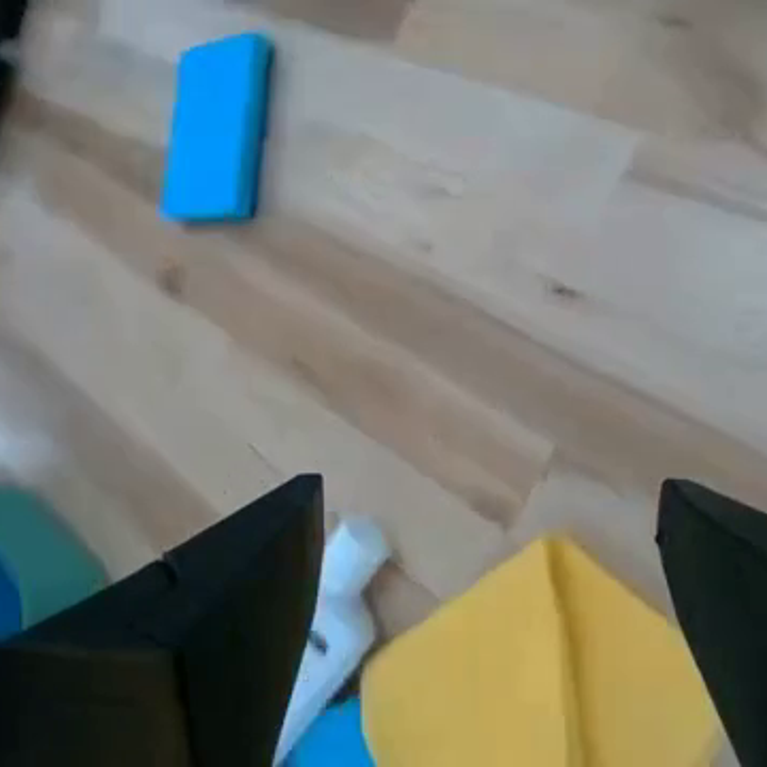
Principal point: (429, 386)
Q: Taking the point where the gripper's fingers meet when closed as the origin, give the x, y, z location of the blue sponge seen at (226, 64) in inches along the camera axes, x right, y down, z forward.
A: -5.0, -8.1, 11.3
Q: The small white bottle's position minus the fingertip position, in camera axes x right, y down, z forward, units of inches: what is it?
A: -1.7, 2.1, 8.0
